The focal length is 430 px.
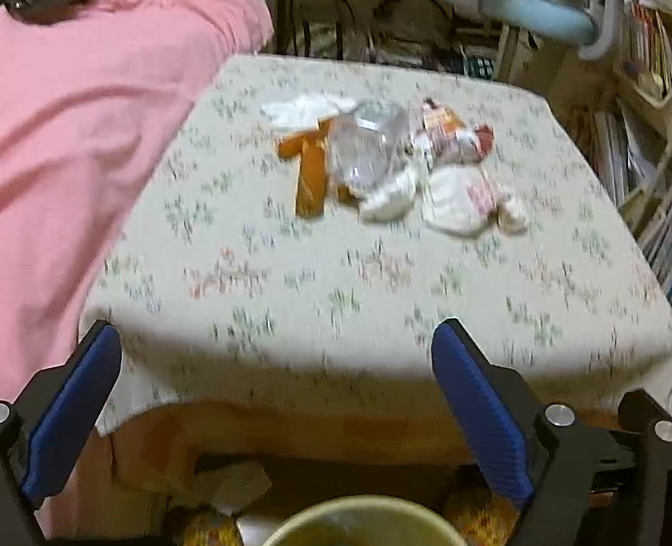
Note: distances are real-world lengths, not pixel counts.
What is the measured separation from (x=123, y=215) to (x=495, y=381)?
0.323 m

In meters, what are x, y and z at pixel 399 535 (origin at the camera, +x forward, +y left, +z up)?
(0.461, -0.089, -0.329)

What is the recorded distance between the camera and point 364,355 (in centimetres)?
27.6

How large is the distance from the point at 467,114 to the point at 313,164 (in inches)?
11.08

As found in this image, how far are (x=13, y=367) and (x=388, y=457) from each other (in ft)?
1.268

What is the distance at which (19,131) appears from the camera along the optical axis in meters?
0.287

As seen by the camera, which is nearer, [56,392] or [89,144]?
[56,392]

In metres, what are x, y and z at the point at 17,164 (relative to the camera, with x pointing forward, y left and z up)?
(0.260, 0.246, 0.077)

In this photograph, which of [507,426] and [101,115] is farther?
[101,115]

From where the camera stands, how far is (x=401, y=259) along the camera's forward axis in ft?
1.099

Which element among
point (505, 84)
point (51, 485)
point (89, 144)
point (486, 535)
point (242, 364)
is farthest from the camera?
point (505, 84)

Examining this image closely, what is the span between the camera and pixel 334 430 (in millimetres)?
400

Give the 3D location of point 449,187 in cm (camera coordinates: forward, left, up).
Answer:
(37.7, -10.5, 7.4)

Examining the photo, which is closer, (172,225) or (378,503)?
(172,225)

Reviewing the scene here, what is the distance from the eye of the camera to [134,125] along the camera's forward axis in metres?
0.384

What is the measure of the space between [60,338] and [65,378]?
0.204 meters

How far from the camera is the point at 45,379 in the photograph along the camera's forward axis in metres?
0.077

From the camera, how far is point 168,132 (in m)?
0.415

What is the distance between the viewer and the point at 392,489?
23.72 inches

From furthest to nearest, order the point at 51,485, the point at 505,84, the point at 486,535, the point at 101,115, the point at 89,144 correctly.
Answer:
1. the point at 505,84
2. the point at 486,535
3. the point at 101,115
4. the point at 89,144
5. the point at 51,485

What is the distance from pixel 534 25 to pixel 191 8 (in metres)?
0.691

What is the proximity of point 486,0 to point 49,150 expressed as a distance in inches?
33.88

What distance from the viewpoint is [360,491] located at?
23.46 inches
